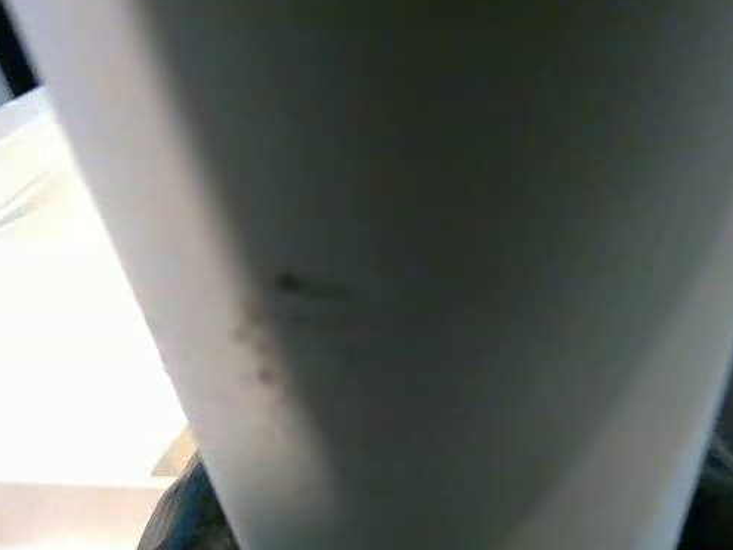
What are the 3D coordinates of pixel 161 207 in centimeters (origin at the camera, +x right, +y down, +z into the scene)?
(-1.9, -0.6, 5.7)

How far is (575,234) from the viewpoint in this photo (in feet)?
0.151

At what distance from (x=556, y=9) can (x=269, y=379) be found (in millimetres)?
37

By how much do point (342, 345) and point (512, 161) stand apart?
0.067 ft

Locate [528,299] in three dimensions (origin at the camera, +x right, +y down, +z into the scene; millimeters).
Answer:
(13, 2, 49)

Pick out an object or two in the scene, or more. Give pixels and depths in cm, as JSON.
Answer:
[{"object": "leg", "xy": [457, 275], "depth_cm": 4.7}]

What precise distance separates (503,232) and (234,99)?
2.2cm

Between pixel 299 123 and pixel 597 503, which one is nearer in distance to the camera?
pixel 299 123

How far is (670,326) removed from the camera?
0.227ft

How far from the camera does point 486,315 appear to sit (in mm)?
49

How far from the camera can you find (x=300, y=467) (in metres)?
0.059

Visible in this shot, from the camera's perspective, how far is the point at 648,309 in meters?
0.062

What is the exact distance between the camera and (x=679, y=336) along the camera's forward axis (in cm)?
7.1

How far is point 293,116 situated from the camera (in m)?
0.041

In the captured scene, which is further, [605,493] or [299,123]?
[605,493]

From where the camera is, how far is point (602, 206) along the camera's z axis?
0.148ft
